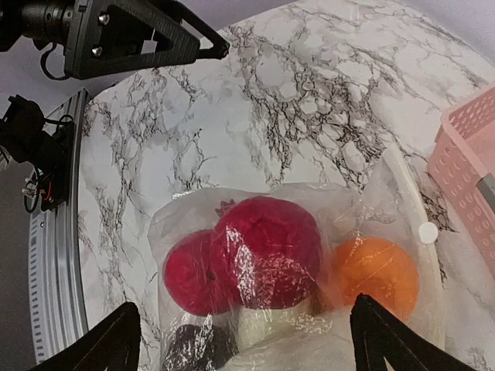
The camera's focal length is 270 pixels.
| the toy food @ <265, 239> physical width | 64mm |
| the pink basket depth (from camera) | 175mm |
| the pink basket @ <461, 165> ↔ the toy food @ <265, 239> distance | 186mm |
